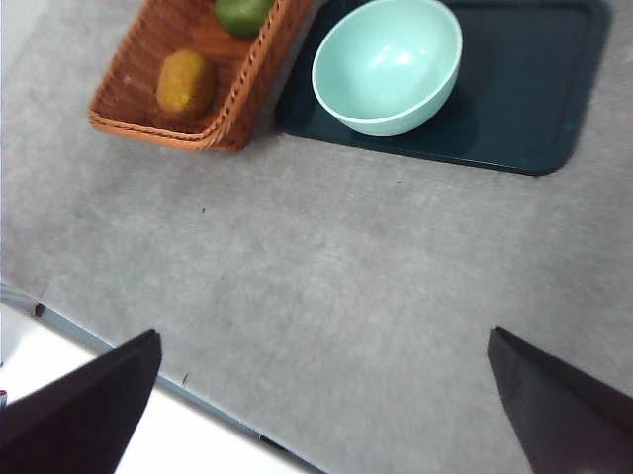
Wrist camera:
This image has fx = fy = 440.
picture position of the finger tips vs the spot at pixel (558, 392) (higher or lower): higher
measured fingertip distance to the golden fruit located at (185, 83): 0.38 m
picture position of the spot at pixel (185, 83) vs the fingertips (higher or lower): higher
